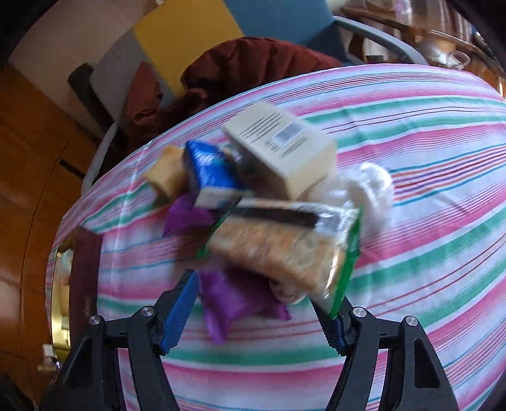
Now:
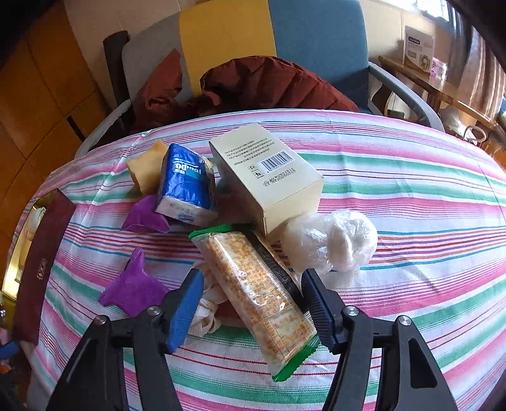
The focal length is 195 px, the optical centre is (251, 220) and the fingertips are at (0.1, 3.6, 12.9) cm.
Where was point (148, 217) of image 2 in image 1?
[189, 215]
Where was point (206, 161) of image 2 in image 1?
[224, 148]
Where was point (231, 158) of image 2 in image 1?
[246, 138]
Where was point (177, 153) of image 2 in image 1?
[197, 148]
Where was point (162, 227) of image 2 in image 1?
[205, 220]
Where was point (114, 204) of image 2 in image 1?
[142, 219]
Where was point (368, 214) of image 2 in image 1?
[387, 156]
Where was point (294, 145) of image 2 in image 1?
[299, 112]
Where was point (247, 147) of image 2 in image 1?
[259, 124]
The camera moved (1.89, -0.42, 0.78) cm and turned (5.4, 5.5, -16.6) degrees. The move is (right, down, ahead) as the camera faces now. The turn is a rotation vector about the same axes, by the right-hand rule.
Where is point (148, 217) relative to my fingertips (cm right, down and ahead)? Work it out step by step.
In image 1: (189, 215)
Lens distortion: too large to triangulate
Depth ≈ 14.6 cm
Right of the camera ≈ -8.6 cm
Down from the camera ≈ -0.3 cm
From the fingertips = (right, down, depth) − fingertips = (-8.6, -0.3, 14.6) − (0.1, 3.6, 12.9) = (-8.7, -3.9, 1.7) cm
Between the fingers? no
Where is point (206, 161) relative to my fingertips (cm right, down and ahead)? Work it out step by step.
In image 1: (224, 148)
Lens distortion: too large to triangulate
Depth ≈ 18.5 cm
Right of the camera ≈ -4.6 cm
Down from the camera ≈ -5.9 cm
From the fingertips = (right, down, depth) − fingertips = (-4.6, -5.9, 18.5) − (0.1, 3.6, 12.9) = (-4.7, -9.5, 5.6) cm
Between the fingers? no
